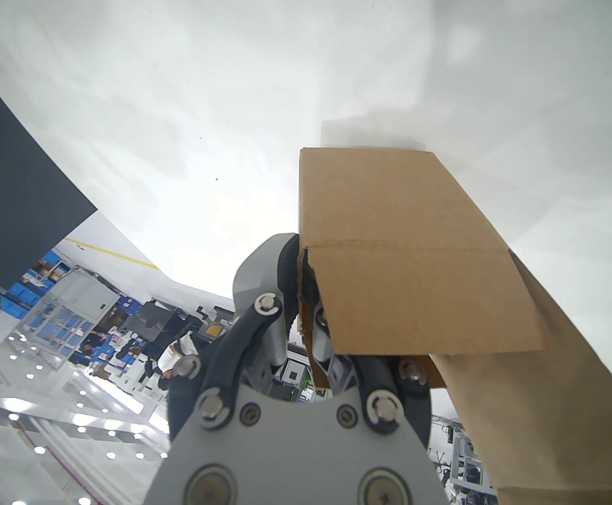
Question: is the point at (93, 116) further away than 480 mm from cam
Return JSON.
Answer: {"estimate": false}

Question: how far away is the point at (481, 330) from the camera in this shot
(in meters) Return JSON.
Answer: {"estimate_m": 0.077}

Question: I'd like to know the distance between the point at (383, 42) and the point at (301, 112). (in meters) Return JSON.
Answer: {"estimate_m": 0.062}

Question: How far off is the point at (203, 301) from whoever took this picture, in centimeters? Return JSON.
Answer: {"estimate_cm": 298.6}

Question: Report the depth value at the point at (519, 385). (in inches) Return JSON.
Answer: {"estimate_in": 3.1}

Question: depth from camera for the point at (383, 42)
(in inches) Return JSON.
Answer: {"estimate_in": 4.5}

